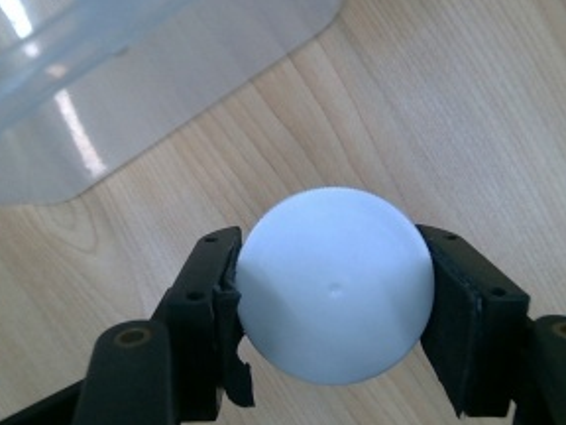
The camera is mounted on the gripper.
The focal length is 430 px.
distance camera the white ball
Roughly is fine. Write numbers in words.

Three inches

